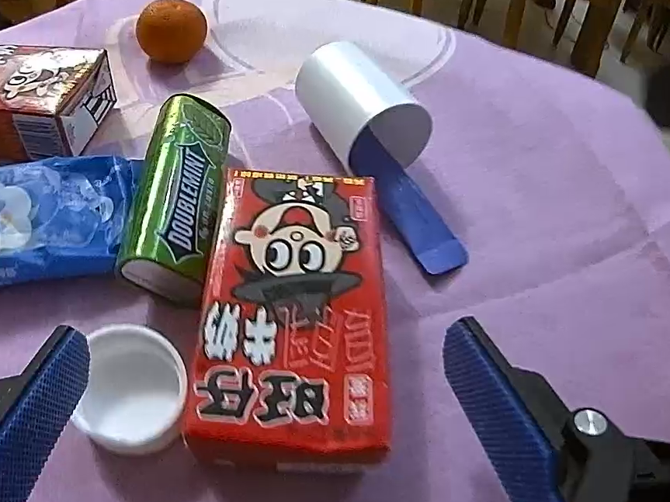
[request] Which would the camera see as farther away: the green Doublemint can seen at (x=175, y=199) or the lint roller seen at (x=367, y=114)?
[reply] The more distant is the lint roller.
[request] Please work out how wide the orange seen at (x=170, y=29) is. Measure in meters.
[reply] Maybe 0.038 meters.
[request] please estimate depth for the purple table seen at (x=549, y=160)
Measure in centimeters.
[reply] Its depth is about 20.4 centimeters.
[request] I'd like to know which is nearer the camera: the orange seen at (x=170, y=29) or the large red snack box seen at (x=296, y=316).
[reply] That's the large red snack box.
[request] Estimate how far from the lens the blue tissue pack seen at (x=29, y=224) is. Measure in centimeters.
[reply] It's 15.0 centimeters away.
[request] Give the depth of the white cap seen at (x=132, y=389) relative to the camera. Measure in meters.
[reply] Maybe 0.123 meters.
